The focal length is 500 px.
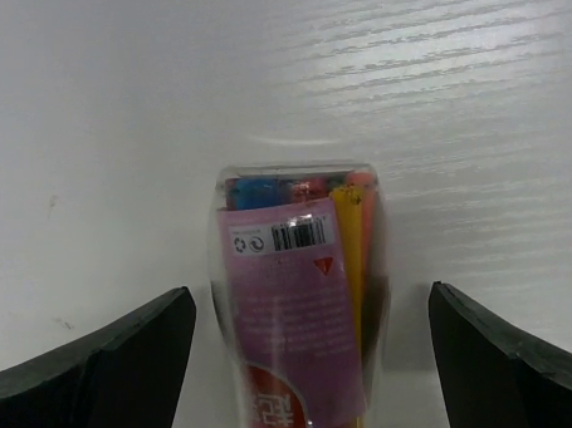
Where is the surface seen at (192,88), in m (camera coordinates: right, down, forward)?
(-0.030, -0.040, 0.165)

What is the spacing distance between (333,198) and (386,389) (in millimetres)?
82

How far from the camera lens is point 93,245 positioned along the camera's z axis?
0.573 feet

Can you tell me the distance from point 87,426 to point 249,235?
52mm

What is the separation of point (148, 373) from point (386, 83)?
0.108 m

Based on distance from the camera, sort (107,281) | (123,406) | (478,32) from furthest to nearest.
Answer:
(107,281)
(478,32)
(123,406)

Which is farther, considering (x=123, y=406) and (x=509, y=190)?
(x=509, y=190)

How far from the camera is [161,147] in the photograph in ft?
0.552

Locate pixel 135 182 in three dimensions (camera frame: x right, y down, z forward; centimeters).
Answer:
(-5.0, -1.0, 17.1)

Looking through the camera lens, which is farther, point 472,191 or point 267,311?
point 472,191

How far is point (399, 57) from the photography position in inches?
6.08

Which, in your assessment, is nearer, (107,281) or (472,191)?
(472,191)

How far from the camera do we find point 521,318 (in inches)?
6.14

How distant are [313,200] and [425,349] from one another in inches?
3.01

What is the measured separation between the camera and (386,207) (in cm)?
15.8

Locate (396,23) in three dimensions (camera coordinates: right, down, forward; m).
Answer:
(0.034, -0.059, 0.154)

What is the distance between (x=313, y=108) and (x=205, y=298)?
7.3 cm

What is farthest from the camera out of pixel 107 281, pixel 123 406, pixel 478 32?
pixel 107 281

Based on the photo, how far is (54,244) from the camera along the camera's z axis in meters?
0.177

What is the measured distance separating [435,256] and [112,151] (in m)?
0.112

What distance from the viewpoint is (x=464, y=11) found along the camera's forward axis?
15.0cm

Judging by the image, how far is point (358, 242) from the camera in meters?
0.121

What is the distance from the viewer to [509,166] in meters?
0.152
